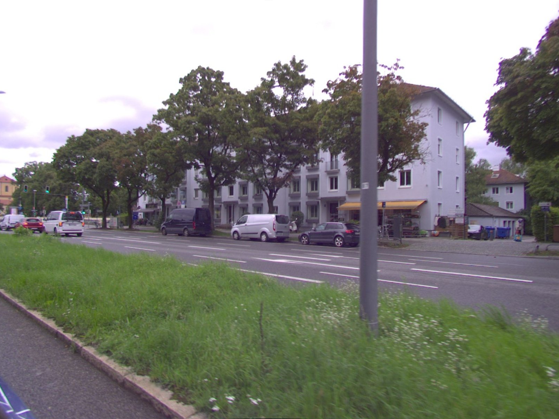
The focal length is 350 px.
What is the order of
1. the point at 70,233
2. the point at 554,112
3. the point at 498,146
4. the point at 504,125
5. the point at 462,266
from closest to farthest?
1. the point at 462,266
2. the point at 554,112
3. the point at 504,125
4. the point at 498,146
5. the point at 70,233

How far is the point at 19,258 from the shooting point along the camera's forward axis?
350 inches

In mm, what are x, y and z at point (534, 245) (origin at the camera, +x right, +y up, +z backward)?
(14268, -1980, -19886)

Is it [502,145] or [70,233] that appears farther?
[70,233]

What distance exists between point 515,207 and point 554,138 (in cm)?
5987

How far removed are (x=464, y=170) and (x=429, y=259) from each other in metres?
26.2

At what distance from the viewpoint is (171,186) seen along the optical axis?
3981cm

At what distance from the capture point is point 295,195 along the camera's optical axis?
124ft

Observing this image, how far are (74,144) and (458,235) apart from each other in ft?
154

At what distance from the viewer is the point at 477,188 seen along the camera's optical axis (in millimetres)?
60002

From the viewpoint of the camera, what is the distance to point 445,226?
28597 mm

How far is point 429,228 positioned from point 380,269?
20326 millimetres

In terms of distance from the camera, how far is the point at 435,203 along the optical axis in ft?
96.8

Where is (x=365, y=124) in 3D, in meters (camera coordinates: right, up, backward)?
(0.85, 0.82, -3.46)

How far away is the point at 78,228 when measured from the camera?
2716 cm

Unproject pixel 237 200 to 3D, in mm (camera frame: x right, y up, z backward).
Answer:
(-5425, 1135, -44307)

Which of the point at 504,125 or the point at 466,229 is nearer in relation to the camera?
the point at 504,125

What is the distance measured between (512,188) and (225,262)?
69439mm

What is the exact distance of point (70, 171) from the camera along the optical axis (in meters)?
45.6

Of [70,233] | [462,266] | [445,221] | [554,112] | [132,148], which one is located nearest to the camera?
[462,266]

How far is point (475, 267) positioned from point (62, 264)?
12.0 meters

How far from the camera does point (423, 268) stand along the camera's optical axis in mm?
10869

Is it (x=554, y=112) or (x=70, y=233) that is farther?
(x=70, y=233)
